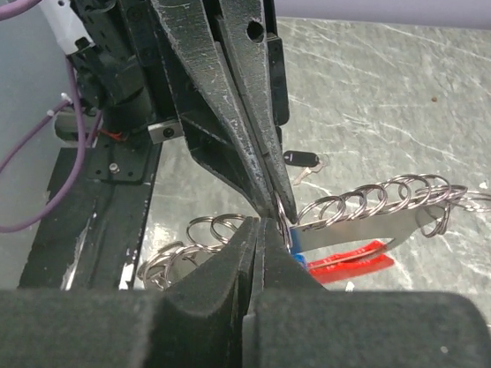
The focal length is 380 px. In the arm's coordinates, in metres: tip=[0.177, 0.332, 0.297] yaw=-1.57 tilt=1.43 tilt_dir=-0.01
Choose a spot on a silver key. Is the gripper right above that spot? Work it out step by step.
Silver key: at (317, 168)
Going straight down, the gripper lands at: (252, 345)
Offset right in the image ≈ 0.079 m
Offset up in the image ≈ 0.220 m
Image right, in the arm's axes = (cos(yaw), sin(yaw)) = (cos(-1.57), sin(-1.57)) = (0.001, -1.000)
Image up, in the arm's axes = (-sin(yaw), cos(yaw)) = (1.000, 0.001)
Move = offset right * image right + offset up * image up = 0.079 * (0.001, -1.000) + 0.220 * (1.000, 0.001) = (0.220, -0.079) m
Target = tip + move = (0.177, 0.332) + (0.220, -0.079) = (0.397, 0.253) m
Length of the move = sqrt(0.220^2 + (-0.079)^2) = 0.234 m
Lined up (within 0.02 m)? 0.234 >= 0.02, so no
